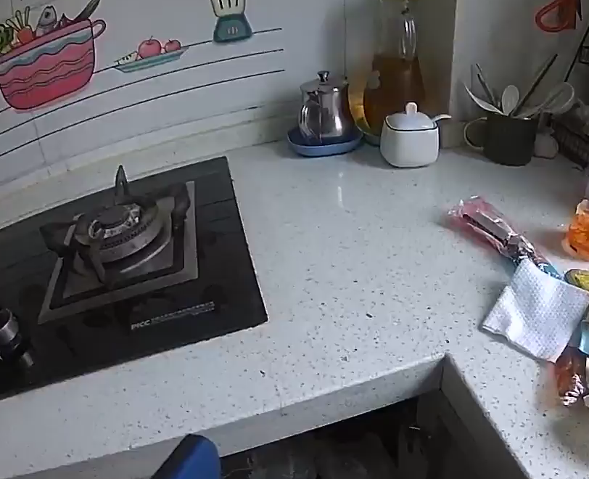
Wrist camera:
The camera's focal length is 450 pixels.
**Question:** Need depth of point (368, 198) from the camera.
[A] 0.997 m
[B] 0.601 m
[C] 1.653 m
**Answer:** B

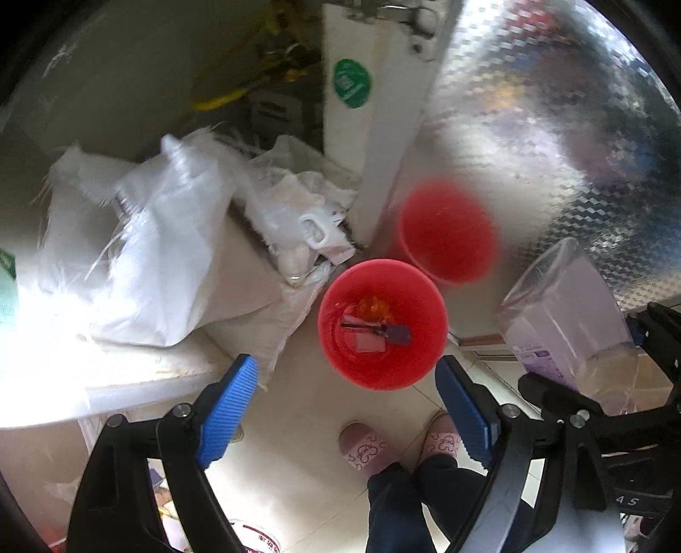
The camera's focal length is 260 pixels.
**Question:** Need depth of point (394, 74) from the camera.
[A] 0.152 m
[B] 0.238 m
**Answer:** A

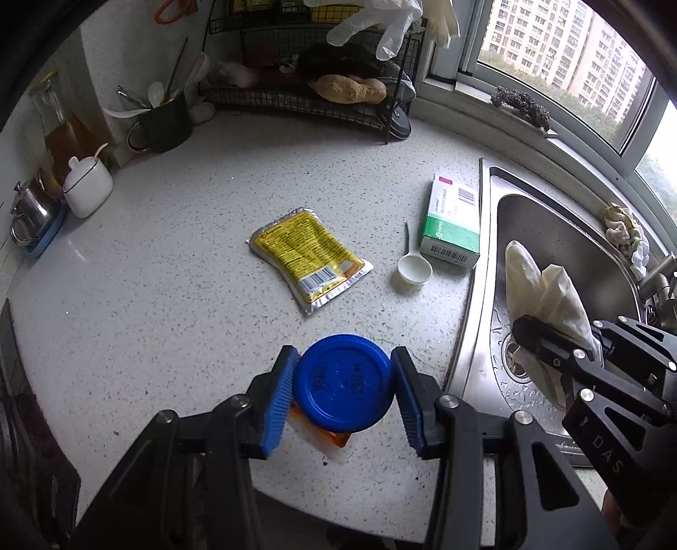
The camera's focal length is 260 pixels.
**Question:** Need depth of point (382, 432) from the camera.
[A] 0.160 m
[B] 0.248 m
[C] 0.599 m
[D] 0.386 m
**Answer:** A

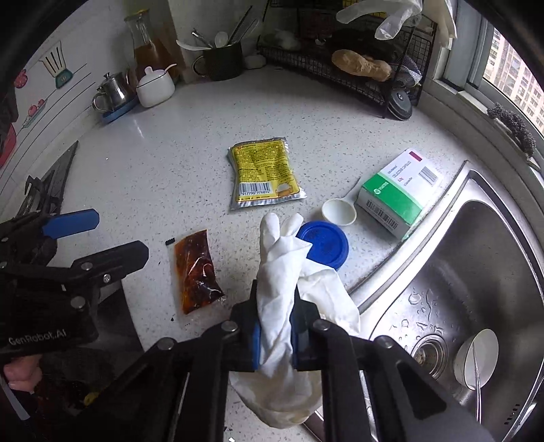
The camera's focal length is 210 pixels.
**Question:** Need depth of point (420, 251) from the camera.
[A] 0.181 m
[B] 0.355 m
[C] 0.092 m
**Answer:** A

